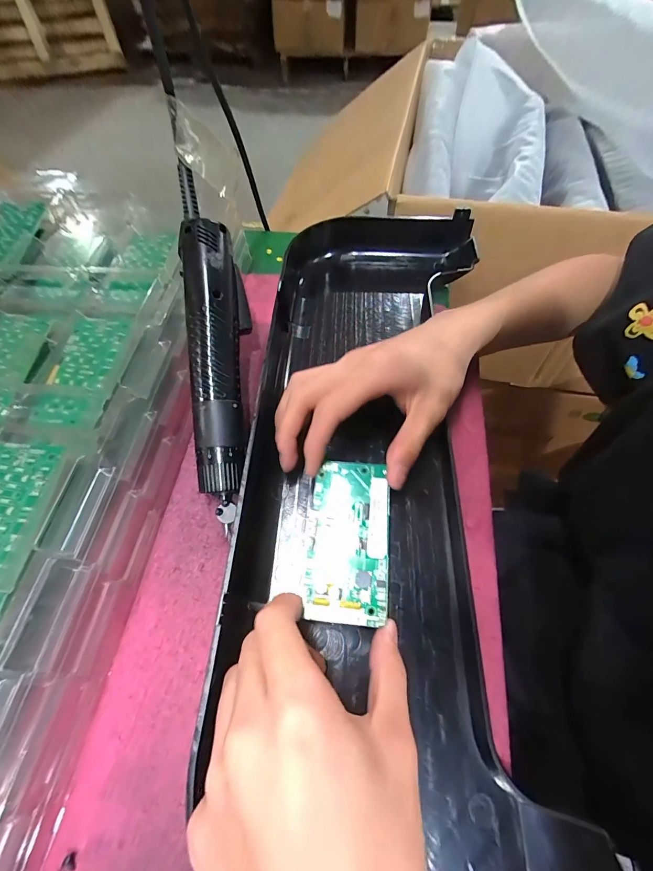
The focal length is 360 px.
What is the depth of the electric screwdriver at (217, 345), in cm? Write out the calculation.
Edges: (189, 168), (220, 520)
Real span across the line of sight: about 25.0 cm
Apparent span = sqrt((220 - 189)^2 + (520 - 168)^2) = 353 px
Distance = focal length * real span / apparent span = 360 * 25.0 / 353 = 25.5 cm
